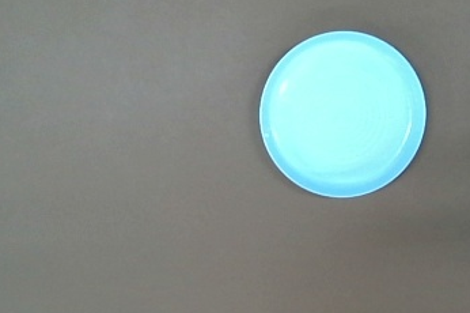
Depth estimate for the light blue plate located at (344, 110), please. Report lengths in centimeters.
60.3

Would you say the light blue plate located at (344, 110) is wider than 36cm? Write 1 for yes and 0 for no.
0

